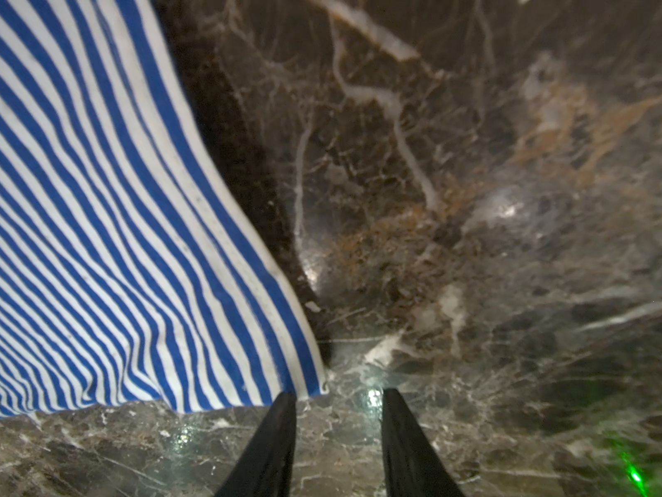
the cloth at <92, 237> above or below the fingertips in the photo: Above.
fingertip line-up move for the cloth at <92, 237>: 9 cm left / 5 cm up.
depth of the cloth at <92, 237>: 10 cm.
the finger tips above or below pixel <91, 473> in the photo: Above.
